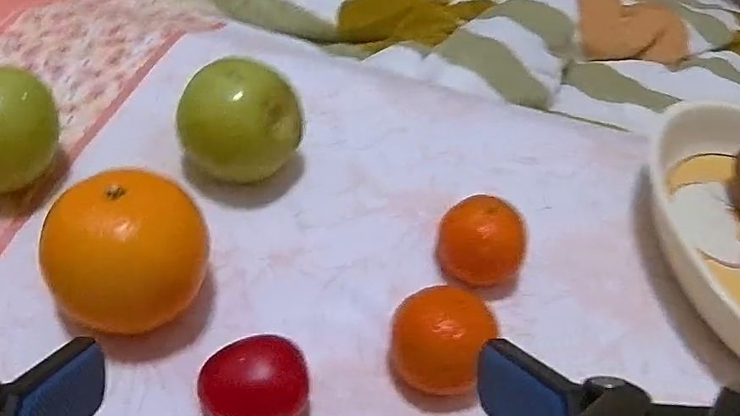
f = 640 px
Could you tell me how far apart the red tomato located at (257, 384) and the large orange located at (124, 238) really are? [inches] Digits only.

2.4

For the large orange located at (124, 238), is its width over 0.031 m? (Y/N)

Y.

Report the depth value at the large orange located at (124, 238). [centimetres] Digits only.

19.2

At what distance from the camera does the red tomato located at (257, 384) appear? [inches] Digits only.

7.2

